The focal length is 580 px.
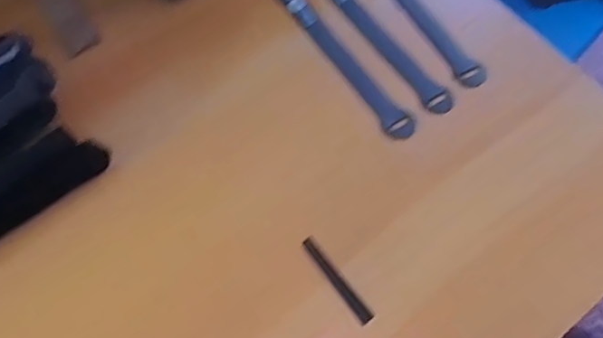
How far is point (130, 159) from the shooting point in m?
0.486

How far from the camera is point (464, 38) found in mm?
498

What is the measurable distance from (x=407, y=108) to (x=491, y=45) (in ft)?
0.300

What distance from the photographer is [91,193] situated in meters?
0.467

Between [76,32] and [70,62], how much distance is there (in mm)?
30

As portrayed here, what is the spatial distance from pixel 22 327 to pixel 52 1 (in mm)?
286

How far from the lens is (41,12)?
1.667ft

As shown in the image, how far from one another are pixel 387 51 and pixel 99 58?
0.250m

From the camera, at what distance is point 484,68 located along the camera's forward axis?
1.604ft

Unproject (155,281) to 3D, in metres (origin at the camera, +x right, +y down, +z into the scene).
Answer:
(-0.120, 0.091, 0.474)

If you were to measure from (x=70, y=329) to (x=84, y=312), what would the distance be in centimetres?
1.6

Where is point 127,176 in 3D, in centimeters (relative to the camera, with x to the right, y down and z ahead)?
(-14.6, 0.6, 48.1)

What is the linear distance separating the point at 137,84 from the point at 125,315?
193mm

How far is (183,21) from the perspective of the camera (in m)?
0.509

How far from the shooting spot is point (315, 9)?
52.0 cm

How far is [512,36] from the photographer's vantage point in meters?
0.487

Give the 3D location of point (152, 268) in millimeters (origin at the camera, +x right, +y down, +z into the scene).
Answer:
(-123, 81, 476)

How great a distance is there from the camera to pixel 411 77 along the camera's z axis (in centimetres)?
48.9

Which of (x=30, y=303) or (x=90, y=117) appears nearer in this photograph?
(x=30, y=303)
